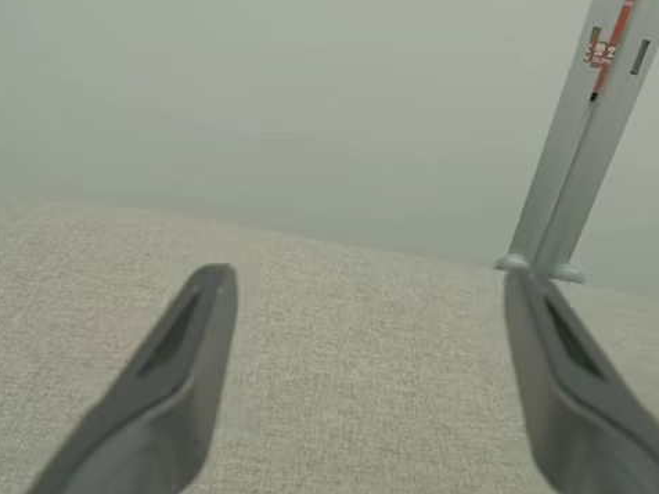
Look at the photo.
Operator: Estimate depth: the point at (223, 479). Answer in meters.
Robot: It's 0.260 m away.
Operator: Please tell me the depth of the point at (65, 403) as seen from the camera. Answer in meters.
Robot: It's 0.283 m away.
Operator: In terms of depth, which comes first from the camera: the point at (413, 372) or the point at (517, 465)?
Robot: It's the point at (517, 465).
